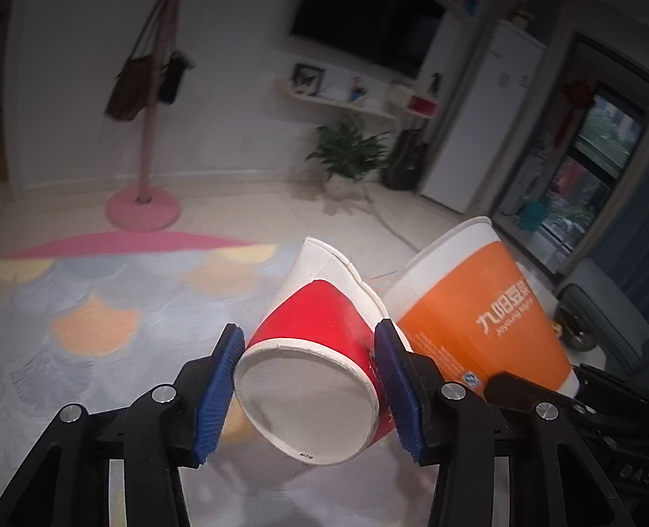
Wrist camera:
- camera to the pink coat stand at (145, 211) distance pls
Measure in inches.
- 51.1 inches.
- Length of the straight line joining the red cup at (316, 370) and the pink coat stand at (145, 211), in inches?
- ~57.7 inches
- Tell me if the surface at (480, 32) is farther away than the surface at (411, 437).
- yes
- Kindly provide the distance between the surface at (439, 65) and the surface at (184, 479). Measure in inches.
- approx 104.3 inches
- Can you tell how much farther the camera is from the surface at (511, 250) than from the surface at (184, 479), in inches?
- Roughly 97.6 inches.
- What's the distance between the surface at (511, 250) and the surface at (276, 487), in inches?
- They're about 118.2 inches apart.
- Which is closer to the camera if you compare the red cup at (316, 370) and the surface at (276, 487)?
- The red cup at (316, 370) is nearer the lens.
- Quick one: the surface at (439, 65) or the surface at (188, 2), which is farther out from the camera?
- I think the surface at (439, 65).
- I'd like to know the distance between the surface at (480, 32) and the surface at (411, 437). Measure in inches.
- About 117.4 inches.
